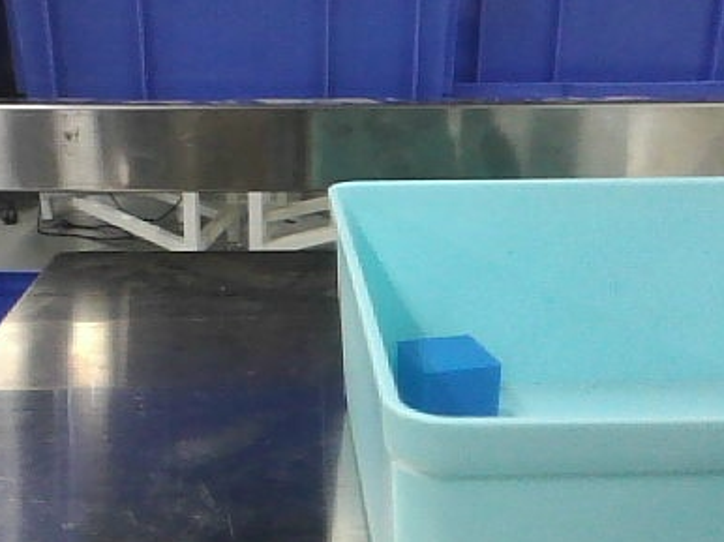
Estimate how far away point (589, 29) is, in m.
0.79
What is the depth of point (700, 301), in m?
0.43
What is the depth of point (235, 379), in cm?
70.4
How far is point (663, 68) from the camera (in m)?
0.80
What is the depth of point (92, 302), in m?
0.58
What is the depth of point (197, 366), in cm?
69.8
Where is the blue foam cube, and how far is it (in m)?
(458, 374), 0.382 m
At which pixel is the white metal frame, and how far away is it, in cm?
(186, 220), 288.5 cm
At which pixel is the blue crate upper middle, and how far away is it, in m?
(92, 19), 0.681 m
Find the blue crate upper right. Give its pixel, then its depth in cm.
(537, 17), 78.5 cm
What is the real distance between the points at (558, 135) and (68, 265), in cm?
35.4
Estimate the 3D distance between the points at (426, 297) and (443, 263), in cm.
1.7
